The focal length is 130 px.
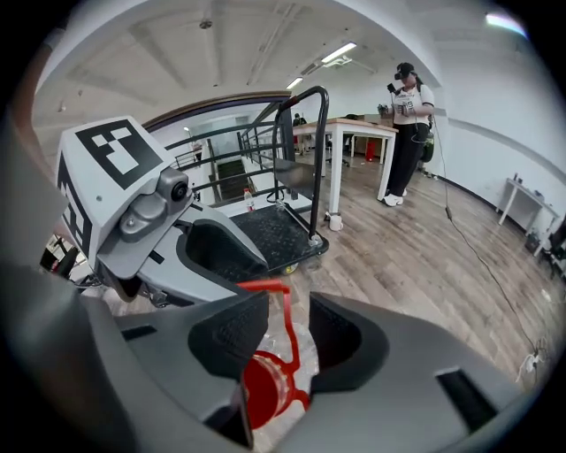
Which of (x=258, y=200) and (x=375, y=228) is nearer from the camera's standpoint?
(x=375, y=228)

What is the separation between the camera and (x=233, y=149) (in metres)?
5.963

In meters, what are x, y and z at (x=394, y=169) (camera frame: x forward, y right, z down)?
(1.139, 1.190, -0.618)

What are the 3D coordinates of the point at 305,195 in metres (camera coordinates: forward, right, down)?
(0.573, 0.090, -0.138)

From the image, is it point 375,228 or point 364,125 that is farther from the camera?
point 375,228

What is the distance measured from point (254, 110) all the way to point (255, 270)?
7.434 m

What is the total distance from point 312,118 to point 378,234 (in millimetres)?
6375

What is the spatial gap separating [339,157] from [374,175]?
1.843m

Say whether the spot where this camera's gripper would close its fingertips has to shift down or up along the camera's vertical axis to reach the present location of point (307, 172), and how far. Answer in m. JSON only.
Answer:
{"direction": "up", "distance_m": 0.267}

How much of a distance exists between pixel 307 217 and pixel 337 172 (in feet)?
1.476

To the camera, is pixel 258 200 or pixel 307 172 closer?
pixel 307 172

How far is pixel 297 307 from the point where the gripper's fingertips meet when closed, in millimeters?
573

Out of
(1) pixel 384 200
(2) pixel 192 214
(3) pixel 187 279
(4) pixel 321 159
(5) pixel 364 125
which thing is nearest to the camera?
(3) pixel 187 279

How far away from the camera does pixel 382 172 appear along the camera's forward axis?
223.3 cm

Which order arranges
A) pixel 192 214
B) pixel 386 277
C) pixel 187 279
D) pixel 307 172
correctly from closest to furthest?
pixel 187 279 < pixel 192 214 < pixel 307 172 < pixel 386 277

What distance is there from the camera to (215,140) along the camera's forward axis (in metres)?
5.435

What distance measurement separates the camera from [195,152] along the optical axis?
5169 millimetres

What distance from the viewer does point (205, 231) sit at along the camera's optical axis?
127 millimetres

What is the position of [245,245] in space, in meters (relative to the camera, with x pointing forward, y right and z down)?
(0.145, -0.045, 0.022)

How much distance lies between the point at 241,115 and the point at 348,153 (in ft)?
17.382

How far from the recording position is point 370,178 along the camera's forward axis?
195.9 centimetres

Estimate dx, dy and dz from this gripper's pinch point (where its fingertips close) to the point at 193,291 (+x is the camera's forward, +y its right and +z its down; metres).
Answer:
(-0.023, -0.063, -0.003)

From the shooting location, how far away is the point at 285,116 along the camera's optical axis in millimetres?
842

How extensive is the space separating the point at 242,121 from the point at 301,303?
764.0 centimetres

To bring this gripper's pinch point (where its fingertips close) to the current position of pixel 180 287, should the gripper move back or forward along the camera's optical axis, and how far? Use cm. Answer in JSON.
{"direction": "back", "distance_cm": 2.6}

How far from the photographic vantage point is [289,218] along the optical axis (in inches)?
34.11

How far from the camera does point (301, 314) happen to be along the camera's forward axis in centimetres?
54.1
